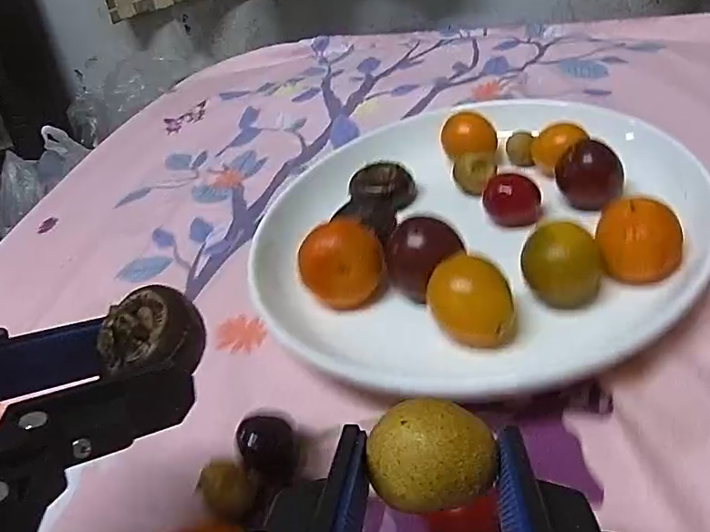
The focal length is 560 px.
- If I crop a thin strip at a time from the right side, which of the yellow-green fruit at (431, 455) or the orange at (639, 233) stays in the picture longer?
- the yellow-green fruit
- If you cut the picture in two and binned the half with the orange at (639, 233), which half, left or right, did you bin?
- right
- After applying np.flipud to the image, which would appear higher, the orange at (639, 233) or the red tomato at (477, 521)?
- the red tomato
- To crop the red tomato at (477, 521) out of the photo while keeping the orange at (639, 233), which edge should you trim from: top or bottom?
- bottom
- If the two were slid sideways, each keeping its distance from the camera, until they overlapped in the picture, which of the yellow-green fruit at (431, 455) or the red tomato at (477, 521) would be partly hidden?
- the red tomato
